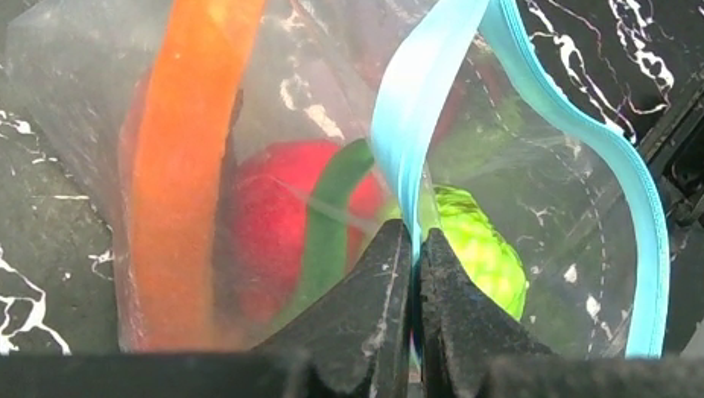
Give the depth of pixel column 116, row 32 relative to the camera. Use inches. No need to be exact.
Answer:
Approximately 15in.
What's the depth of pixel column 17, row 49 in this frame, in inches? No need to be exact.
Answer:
Roughly 14in.
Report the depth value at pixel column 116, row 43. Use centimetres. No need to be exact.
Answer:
About 38cm.
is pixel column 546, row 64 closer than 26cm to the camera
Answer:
No
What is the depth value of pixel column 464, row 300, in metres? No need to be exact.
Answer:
The depth is 0.10m.
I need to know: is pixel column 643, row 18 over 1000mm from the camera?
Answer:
No
